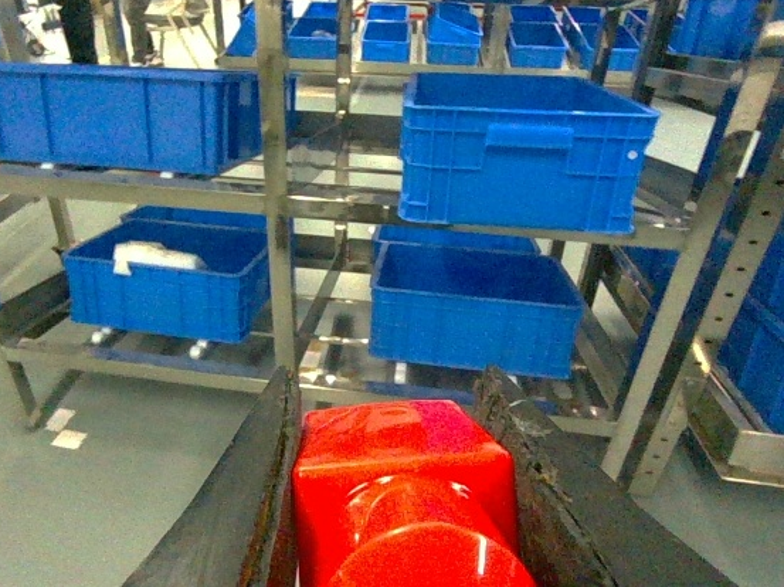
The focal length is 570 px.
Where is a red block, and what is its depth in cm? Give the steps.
Location: (404, 491)
Edge pixels: (295, 494), (513, 494)
Size in the image = 513 − 295 = 218 px
Physical size ≈ 3.0 cm
Distance from the camera = focal length × physical size / size in the image = 570 × 3.0 / 218 = 7.8 cm
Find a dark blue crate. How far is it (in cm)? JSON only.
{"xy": [211, 304], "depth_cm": 122.0}
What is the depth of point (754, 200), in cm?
84.7
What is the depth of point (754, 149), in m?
0.837
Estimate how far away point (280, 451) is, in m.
0.075
